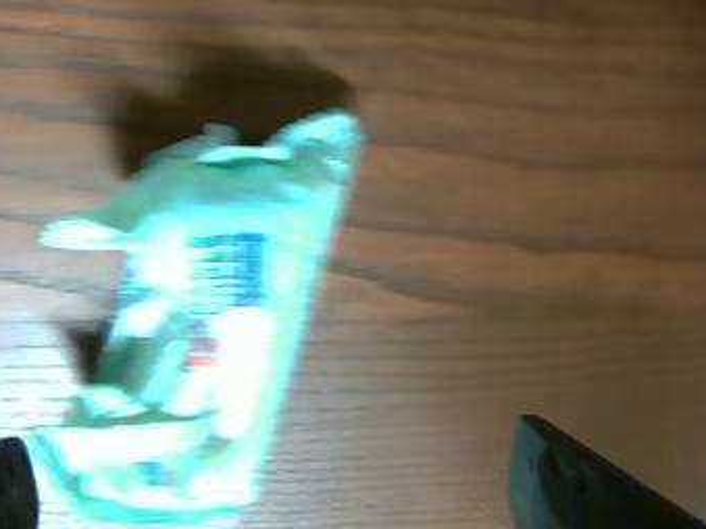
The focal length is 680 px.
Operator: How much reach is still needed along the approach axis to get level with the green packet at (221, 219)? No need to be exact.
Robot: Around 7 centimeters forward.
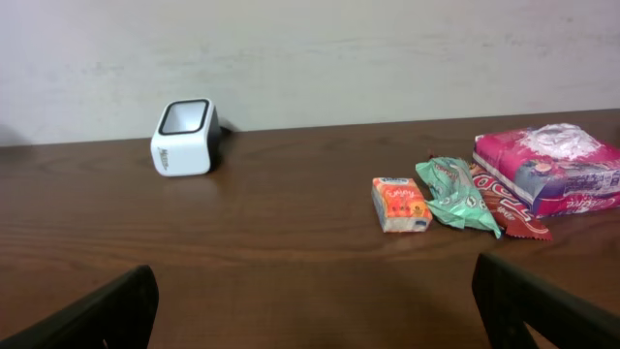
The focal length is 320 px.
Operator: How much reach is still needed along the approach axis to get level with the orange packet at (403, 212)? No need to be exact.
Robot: Around 22 centimeters forward.
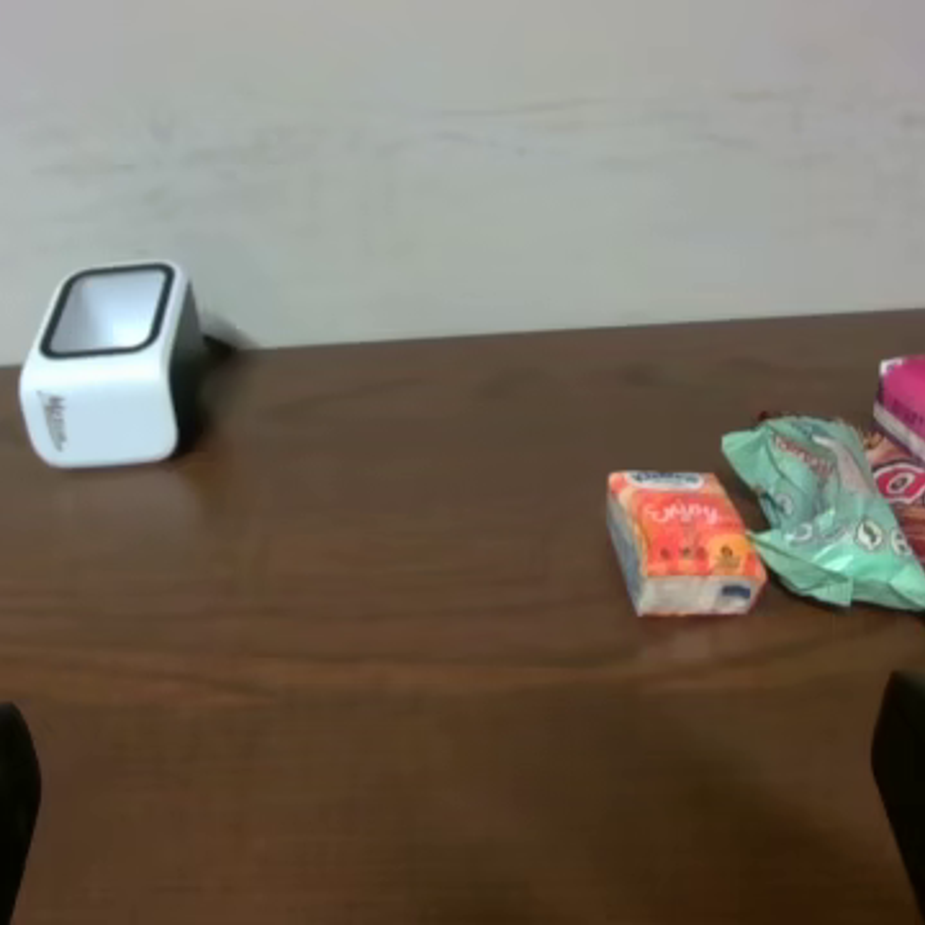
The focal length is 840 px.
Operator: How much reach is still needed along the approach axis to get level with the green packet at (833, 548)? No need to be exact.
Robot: Around 22 centimeters forward.
